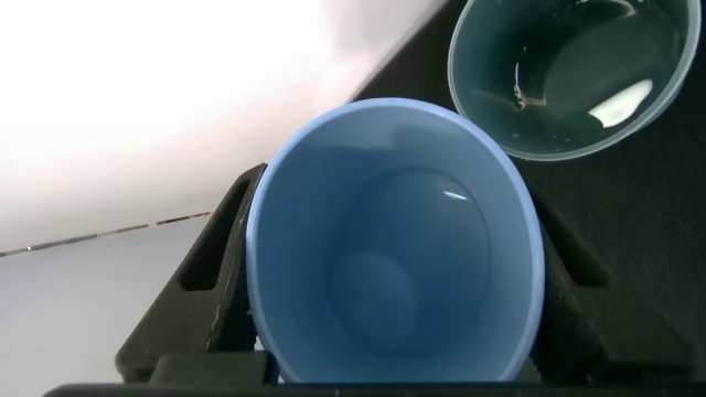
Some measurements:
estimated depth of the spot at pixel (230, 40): 205mm
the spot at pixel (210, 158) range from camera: 295mm
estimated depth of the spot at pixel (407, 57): 257mm
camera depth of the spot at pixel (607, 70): 176mm
